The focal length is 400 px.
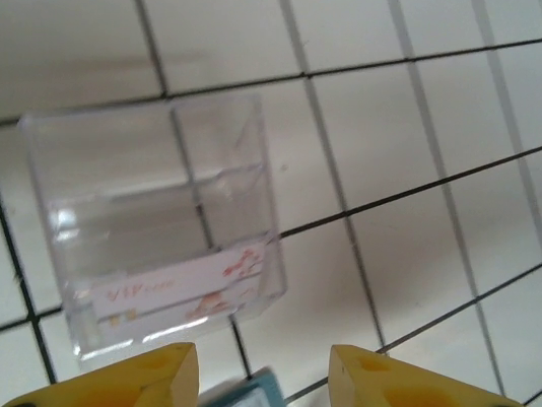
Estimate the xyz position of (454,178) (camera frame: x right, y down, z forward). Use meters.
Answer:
(0.150, -0.021, 0.333)

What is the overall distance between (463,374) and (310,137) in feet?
0.720

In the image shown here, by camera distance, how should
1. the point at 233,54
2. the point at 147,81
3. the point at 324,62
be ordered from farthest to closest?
the point at 324,62, the point at 233,54, the point at 147,81

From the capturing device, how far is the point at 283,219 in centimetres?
26.1

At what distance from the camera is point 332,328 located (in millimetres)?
267

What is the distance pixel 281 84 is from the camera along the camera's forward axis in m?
0.273

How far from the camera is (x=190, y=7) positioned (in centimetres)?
25.2

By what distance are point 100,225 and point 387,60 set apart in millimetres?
241

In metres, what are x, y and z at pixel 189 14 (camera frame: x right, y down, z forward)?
(-0.051, -0.117, 0.251)

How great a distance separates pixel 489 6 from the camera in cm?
37.4

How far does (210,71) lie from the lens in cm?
25.2

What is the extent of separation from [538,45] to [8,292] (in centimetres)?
48.2

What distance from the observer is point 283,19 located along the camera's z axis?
279 millimetres

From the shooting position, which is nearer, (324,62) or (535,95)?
(324,62)

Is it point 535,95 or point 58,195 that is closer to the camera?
point 58,195

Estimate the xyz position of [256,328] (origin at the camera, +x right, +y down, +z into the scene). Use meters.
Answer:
(-0.009, 0.077, 0.245)

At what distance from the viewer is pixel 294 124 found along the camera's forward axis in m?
0.273

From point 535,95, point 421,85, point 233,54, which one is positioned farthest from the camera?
point 535,95

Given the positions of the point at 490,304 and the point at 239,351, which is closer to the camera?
the point at 239,351

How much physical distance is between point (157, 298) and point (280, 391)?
4.23 inches

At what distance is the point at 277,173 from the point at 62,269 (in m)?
0.139

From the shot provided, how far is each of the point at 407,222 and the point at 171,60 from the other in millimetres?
201

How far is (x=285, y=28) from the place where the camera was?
0.915ft
